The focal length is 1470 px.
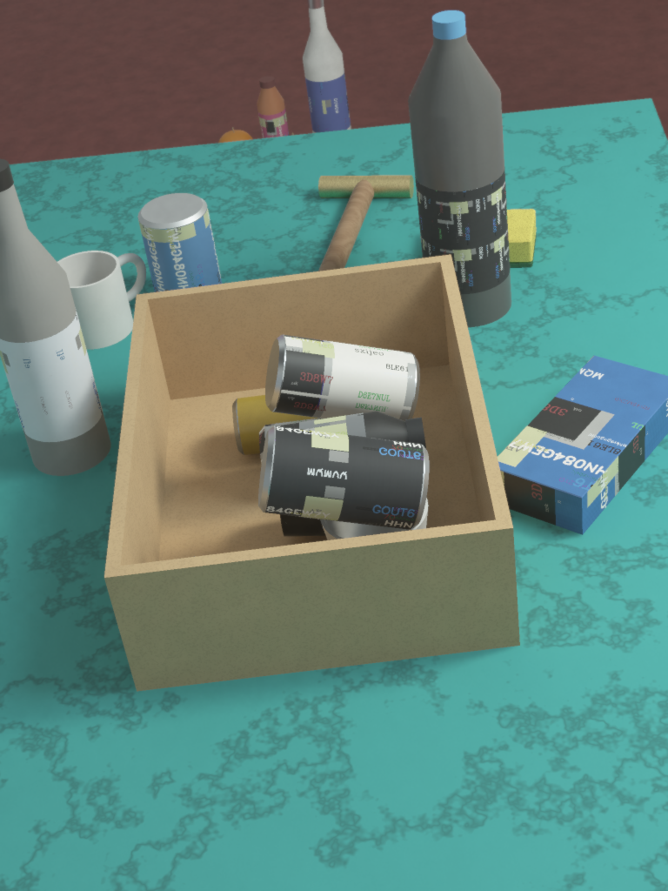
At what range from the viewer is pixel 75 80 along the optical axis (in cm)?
460.6

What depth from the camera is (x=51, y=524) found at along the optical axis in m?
1.321

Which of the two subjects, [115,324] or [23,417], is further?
[115,324]

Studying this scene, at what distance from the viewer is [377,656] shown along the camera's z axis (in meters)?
1.132

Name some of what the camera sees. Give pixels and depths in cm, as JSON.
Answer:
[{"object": "can", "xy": [179, 242], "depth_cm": 152.9}, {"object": "box", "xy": [585, 444], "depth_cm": 125.5}]

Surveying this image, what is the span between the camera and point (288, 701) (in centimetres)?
111.5

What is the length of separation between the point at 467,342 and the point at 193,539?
0.960 ft

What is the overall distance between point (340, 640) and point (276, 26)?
395.4cm

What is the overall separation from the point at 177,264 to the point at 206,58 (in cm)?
325.3

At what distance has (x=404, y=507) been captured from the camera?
1091 mm

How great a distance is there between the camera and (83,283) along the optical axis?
5.188ft

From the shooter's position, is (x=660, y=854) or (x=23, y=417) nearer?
(x=660, y=854)

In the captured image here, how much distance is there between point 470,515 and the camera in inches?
49.51

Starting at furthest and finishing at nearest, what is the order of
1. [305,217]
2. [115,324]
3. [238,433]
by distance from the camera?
[305,217] > [115,324] > [238,433]

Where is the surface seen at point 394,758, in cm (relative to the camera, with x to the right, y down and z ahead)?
(4.4, 22.6, 105.8)

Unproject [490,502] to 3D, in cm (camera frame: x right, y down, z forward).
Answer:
(11.8, 4.3, 109.7)

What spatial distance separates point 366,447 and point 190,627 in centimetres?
19.0

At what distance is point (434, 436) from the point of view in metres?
1.353
